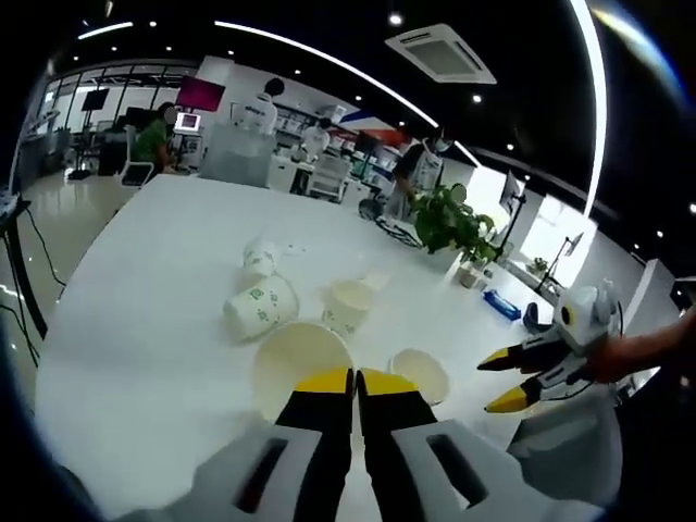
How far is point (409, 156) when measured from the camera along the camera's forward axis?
1.603 m

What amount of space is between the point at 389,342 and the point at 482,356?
24.7 cm

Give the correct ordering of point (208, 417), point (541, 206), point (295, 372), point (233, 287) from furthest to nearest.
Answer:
point (541, 206), point (233, 287), point (208, 417), point (295, 372)

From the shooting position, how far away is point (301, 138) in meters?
3.462

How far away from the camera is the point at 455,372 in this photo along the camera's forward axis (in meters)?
0.361

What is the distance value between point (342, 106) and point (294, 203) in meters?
3.863

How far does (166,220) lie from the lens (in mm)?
435

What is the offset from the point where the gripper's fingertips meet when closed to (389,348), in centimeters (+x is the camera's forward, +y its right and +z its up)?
(24.6, 6.4, -9.8)

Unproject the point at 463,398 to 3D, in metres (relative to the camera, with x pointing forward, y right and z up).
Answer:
(0.305, 0.184, -0.230)

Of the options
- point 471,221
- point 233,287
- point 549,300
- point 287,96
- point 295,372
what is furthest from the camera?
point 287,96

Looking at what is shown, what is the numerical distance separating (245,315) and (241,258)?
0.227 meters

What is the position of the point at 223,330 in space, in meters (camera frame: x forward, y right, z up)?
(0.269, -0.179, -0.093)

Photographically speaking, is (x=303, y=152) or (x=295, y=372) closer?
(x=295, y=372)

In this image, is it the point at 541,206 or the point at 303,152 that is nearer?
the point at 303,152

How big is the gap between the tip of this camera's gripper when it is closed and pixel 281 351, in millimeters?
43

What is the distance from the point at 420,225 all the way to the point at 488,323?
0.473 m

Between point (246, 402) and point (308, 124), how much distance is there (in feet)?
13.863

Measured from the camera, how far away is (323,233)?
2.473 feet

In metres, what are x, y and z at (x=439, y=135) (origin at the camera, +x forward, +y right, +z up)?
(1.548, 0.686, 1.008)

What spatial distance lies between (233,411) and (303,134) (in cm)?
369.2

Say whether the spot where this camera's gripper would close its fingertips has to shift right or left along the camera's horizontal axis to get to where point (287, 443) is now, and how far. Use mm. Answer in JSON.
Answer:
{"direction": "left", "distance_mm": 17}

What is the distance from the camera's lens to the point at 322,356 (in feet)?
0.419

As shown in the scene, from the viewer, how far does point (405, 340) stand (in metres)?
0.404

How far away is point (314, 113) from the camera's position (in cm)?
346.1

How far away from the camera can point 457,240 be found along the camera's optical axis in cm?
82.7

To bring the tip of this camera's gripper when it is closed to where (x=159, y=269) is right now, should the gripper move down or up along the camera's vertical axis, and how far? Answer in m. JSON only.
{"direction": "up", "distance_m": 0.038}

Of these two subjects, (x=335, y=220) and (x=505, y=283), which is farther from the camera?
(x=505, y=283)
